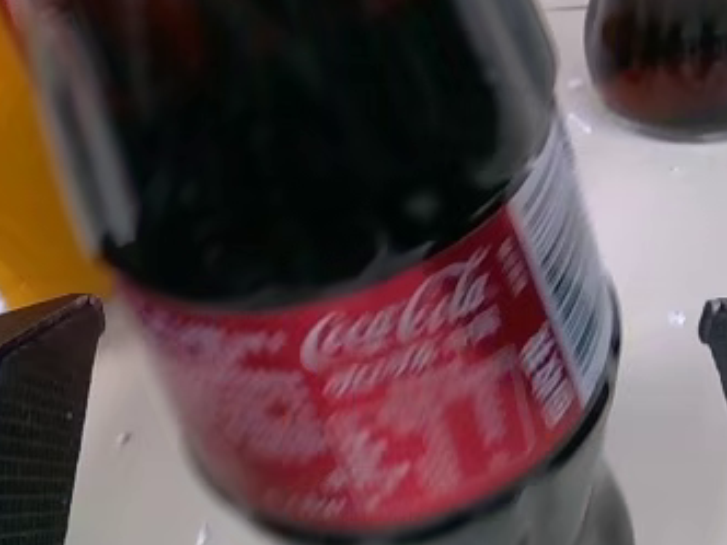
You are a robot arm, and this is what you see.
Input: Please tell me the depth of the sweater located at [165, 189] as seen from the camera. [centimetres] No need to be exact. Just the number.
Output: no sweater in this image
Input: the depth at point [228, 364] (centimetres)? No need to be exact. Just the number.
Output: 9
